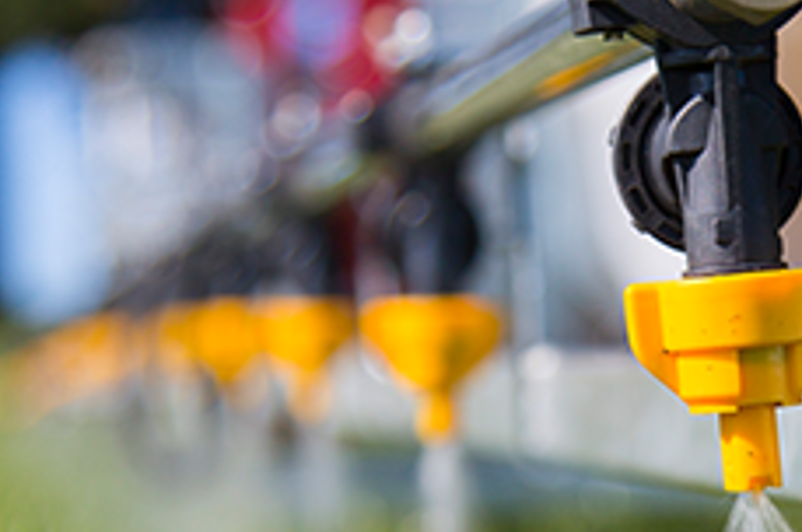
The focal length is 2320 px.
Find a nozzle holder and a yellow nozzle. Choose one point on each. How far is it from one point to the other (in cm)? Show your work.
Nozzle holder: at (712, 47), depth ≈ 44.5 cm
Yellow nozzle: at (740, 351), depth ≈ 44.3 cm
Offset in the image plane ≈ 5.9 cm
Depth offset = 44.5 - 44.3 = 0.2 cm
Distance = √(offset in the image plane² + depth offset²) = √(5.9² + 0.2²) = 5.9 cm
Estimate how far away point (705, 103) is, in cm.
44.8
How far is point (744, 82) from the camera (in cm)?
44.6
